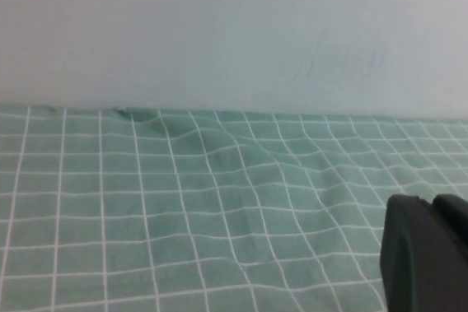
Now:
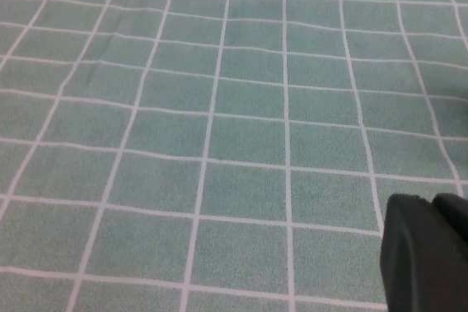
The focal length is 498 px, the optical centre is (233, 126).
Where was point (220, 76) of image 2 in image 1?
out of view
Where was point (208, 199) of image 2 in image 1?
out of view
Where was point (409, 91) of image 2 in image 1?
out of view
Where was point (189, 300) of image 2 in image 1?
out of view
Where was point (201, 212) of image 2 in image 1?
out of view
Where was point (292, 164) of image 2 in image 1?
out of view
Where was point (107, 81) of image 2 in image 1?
out of view
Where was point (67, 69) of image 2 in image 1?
out of view
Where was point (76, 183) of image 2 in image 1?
out of view
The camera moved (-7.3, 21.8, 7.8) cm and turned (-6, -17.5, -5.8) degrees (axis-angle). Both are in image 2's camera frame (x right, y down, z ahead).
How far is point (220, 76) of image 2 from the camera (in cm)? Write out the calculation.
Same point in image 1: out of view, so can't triangulate
Estimated depth ≈ 34.5 cm
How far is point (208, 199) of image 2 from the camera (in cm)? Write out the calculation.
Same point in image 1: out of view, so can't triangulate
Estimated depth ≈ 26.7 cm
